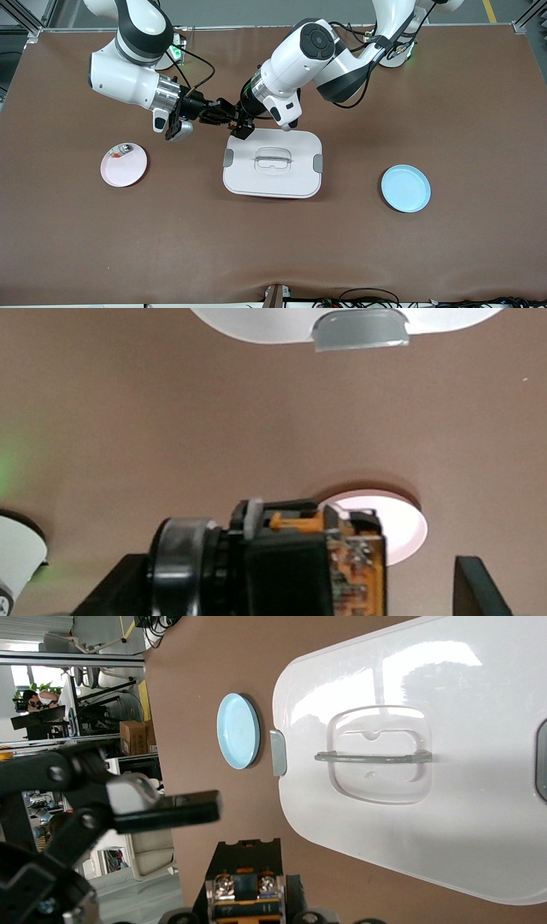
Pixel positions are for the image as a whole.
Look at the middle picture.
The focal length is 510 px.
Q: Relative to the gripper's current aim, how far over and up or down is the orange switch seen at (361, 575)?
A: 0.7 inches to the right, 0.2 inches up
